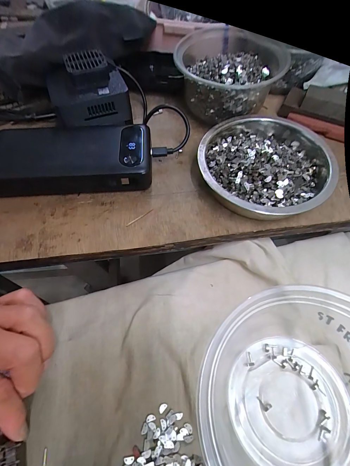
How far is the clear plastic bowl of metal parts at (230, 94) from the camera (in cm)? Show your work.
Edge pixels: (173, 60), (290, 60)
Physical size ≈ 13.1 cm
Size in pixels = 290 − 173 = 117 px
Focal length ≈ 250 px
Distance from the camera = focal length × physical size / size in pixels = 250 × 13.1 / 117 = 28.0 cm
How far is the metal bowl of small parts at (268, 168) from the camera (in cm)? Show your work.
Edge pixels: (198, 167), (338, 167)
Physical size ≈ 13.3 cm
Size in pixels = 338 − 198 = 140 px
Distance from the camera = focal length × physical size / size in pixels = 250 × 13.3 / 140 = 23.8 cm
